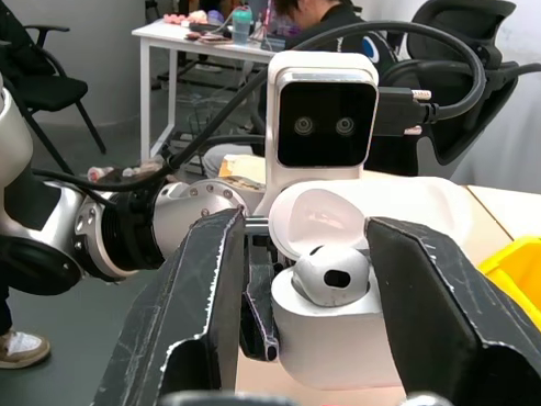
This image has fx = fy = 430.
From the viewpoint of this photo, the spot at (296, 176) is 19 cm away.
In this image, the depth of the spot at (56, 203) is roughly 30 cm.
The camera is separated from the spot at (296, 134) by 18 cm.
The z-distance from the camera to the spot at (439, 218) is 15 cm.
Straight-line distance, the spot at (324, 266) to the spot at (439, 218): 6 cm.
